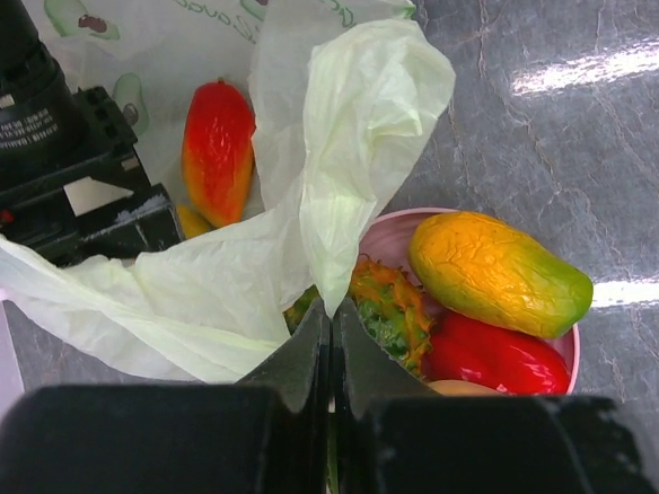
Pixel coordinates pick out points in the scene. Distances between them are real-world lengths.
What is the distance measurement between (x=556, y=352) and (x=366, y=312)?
13.2 centimetres

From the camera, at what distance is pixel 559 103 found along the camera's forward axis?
0.961 ft

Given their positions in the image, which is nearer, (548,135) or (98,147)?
(98,147)

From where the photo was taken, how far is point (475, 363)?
27.7 cm

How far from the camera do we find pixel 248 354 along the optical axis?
0.583 ft

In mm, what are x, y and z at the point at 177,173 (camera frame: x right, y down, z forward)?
(-138, -67, 406)

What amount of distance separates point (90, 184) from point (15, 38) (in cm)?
8.0

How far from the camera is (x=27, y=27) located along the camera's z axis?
215 mm

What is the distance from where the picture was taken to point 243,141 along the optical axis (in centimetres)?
34.2

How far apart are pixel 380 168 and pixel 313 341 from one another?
7.2 centimetres

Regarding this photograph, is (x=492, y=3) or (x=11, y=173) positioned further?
(x=492, y=3)

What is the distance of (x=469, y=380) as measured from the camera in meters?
0.28

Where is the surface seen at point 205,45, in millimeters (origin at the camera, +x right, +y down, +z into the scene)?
(-103, -169, 371)

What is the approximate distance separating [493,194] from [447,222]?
7.1 centimetres

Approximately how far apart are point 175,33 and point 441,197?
0.26m

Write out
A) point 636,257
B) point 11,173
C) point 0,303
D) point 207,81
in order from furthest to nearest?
1. point 0,303
2. point 207,81
3. point 636,257
4. point 11,173

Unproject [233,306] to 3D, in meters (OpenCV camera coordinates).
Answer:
(-0.042, 0.026, 0.194)

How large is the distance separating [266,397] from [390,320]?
0.23 metres

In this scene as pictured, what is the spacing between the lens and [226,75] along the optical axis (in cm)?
37.4

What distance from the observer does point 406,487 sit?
0.03m

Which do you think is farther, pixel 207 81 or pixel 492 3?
pixel 207 81

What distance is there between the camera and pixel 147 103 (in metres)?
0.40

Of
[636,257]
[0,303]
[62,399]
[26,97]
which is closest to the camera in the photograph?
[62,399]
